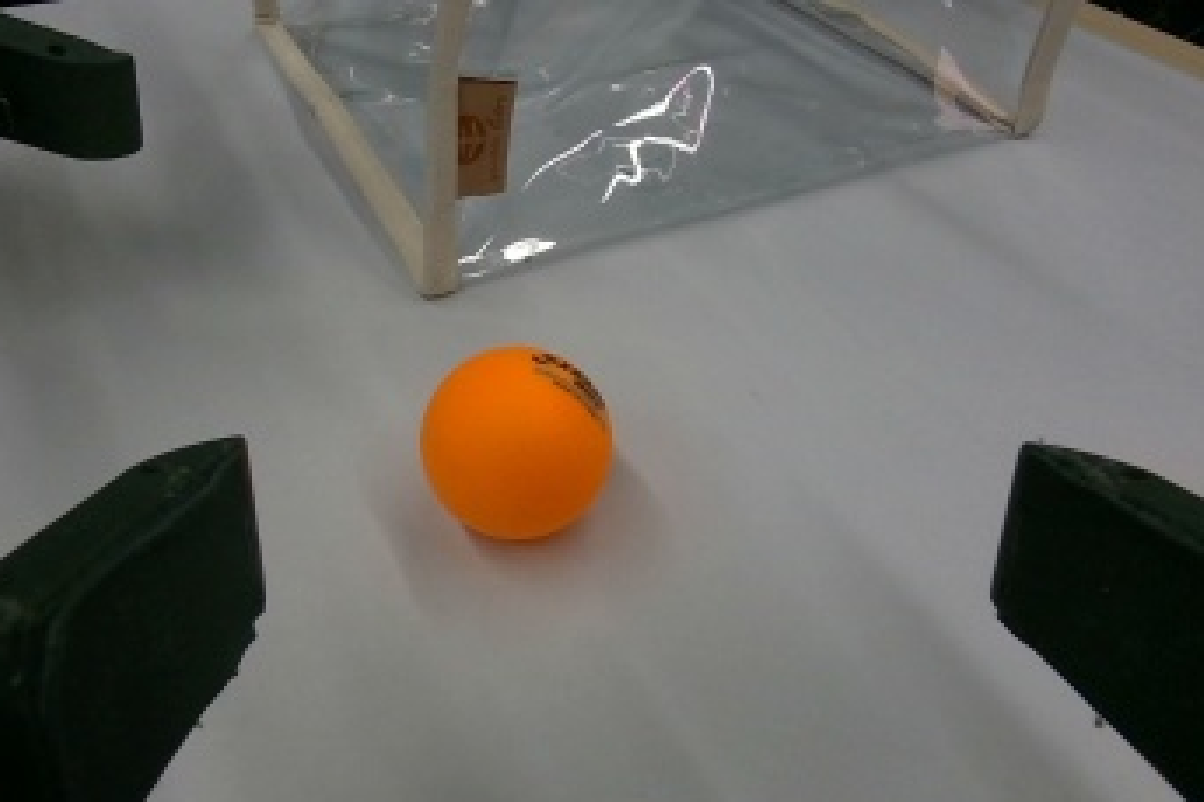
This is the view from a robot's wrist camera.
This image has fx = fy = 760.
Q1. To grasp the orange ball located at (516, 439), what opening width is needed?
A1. 38 millimeters

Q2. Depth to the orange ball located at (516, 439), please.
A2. 143 millimeters

